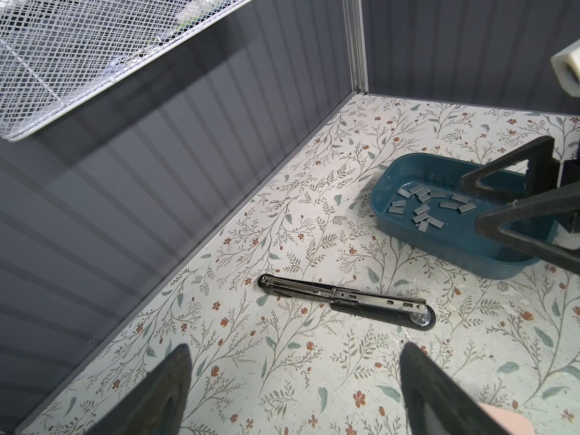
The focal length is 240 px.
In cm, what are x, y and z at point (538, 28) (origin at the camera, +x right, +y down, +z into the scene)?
(50.6, -35.9, 48.6)

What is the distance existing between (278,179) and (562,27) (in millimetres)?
645

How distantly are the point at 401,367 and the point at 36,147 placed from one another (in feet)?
1.747

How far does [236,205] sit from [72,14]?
0.451m

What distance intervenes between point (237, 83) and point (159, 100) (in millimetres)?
176

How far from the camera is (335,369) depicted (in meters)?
0.355

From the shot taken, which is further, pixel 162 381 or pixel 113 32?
pixel 113 32

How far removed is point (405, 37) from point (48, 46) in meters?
0.756

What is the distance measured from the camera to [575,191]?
0.146 m

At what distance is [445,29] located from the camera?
0.592 metres

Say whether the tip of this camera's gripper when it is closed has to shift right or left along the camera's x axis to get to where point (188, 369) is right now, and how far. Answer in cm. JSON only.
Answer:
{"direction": "left", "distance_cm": 3.9}

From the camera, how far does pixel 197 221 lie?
0.610 meters

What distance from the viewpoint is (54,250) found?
43.4 cm

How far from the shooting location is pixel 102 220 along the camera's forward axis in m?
0.468

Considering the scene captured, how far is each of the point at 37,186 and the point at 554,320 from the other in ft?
2.503

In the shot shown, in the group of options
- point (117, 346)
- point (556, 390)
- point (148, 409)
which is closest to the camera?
point (148, 409)

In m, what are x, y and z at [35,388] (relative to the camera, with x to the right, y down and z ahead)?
(-0.501, 0.315, 0.490)

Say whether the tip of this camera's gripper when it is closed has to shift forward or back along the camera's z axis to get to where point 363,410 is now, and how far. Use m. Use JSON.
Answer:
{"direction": "forward", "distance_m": 0.223}

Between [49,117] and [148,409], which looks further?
[49,117]

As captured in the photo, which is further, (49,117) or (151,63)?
(151,63)

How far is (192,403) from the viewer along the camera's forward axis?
0.391 metres

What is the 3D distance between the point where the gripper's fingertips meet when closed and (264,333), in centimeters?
35.7

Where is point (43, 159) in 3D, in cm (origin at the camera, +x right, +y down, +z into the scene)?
(-38.1, -8.4, 38.5)

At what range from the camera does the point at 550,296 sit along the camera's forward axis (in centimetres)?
32.4

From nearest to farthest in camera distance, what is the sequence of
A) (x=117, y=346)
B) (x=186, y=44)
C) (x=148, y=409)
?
(x=148, y=409)
(x=186, y=44)
(x=117, y=346)

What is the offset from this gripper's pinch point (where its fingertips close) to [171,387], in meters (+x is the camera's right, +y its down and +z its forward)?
(-0.039, 0.001, -0.014)

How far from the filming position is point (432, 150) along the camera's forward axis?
1.791 ft
